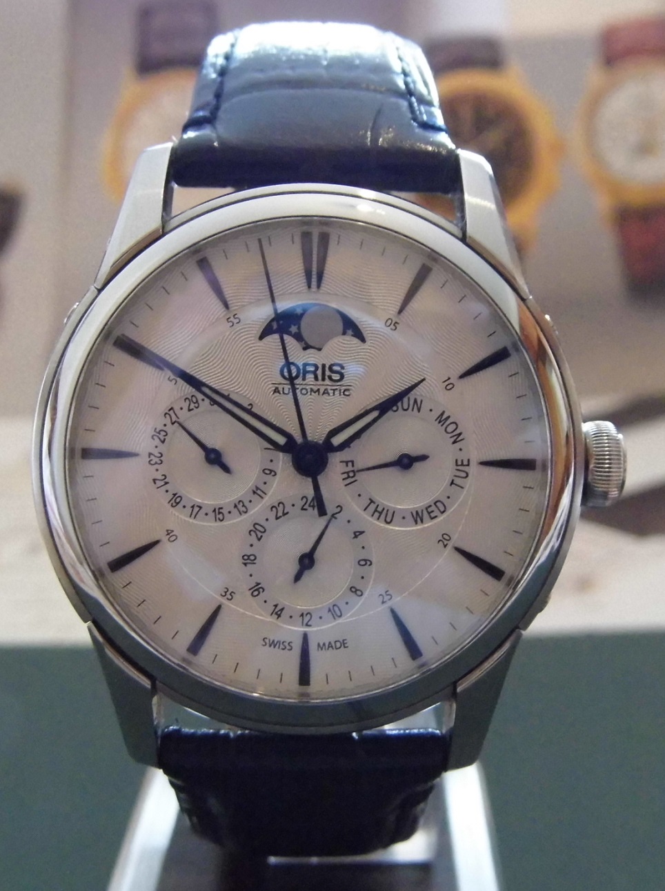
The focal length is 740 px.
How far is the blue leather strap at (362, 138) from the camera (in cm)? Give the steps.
Endpoints: (315, 20), (305, 856)
Actual size ≈ 9.0 cm
Size in the image = √((315 − 305)² + (856 − 20)²) = 836 px
Depth = focal length × actual size ÷ size in the image = 740 × 9.0 ÷ 836 = 8.0 cm
